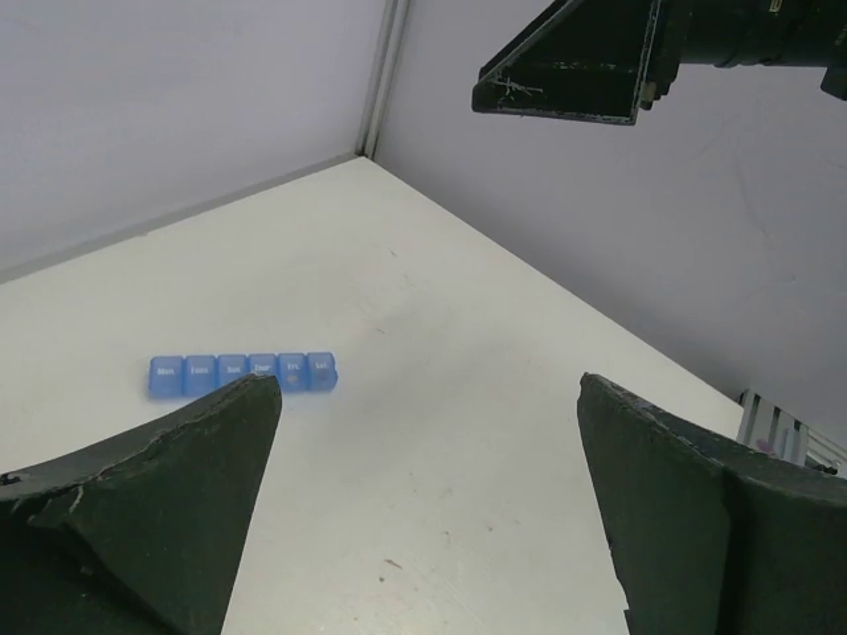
Is the blue translucent pill organizer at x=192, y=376 located at the right of the gripper, in this picture?
No.

How much farther forward along the gripper's axis is the blue translucent pill organizer than the fingertips (cm)?
18.2 cm.

